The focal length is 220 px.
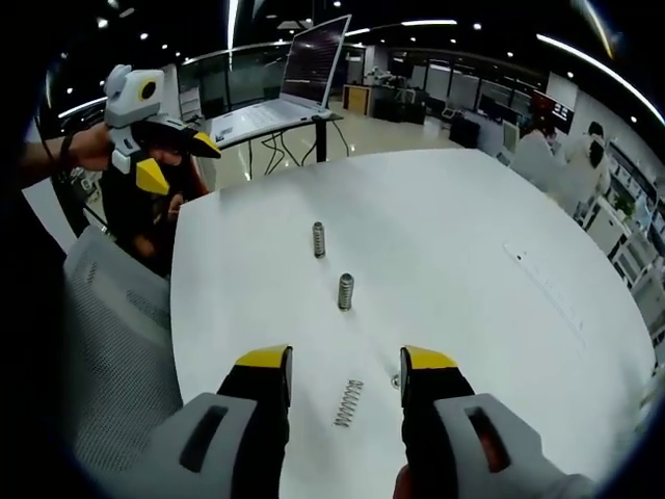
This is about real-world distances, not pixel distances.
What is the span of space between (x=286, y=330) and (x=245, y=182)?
398 millimetres

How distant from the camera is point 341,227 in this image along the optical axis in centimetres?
37.0

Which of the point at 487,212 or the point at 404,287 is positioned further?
the point at 487,212

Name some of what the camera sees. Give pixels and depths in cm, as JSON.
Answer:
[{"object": "loose spring", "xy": [350, 401], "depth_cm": 18.6}]

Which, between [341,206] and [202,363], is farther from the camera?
[341,206]

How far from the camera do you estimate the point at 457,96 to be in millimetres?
3563

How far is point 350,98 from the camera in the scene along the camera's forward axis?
425.3 centimetres

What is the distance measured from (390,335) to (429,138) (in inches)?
163.27

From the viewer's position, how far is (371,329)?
0.246m

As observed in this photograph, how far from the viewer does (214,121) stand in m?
0.493

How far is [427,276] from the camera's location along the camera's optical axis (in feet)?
0.992

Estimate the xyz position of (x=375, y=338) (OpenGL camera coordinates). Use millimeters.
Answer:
(39, -97, -237)

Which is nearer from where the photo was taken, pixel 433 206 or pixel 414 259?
pixel 414 259

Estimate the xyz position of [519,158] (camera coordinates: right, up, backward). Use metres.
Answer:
(0.896, 0.482, -0.760)

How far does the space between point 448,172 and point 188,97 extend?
265.27 inches

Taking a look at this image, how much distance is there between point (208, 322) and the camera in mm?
237

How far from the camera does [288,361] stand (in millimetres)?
94

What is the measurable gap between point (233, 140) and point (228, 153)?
10.309ft
